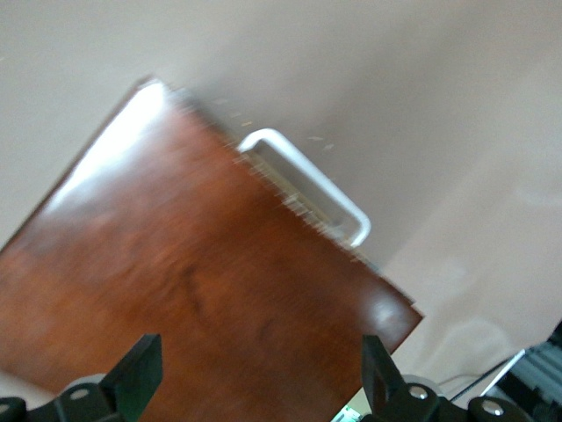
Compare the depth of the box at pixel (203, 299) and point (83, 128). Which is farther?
point (83, 128)
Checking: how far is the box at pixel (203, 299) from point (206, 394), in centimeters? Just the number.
10.0
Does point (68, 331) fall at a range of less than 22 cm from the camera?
nope
